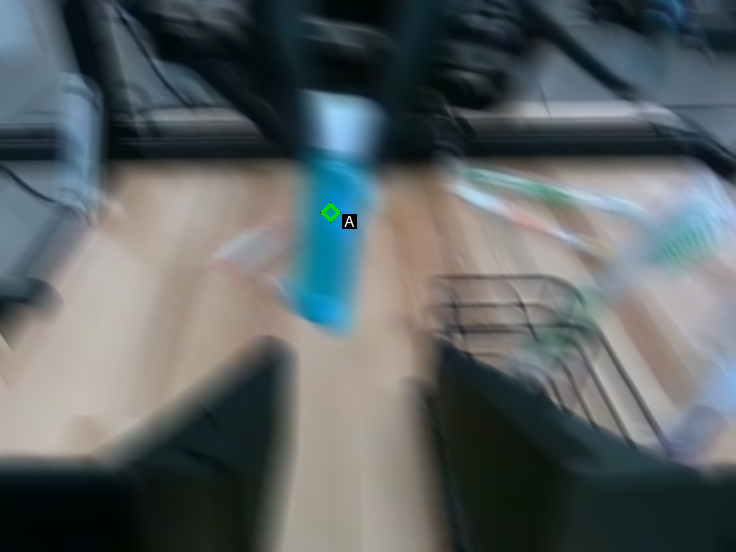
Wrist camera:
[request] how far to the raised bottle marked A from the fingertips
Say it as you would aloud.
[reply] Ten centimetres
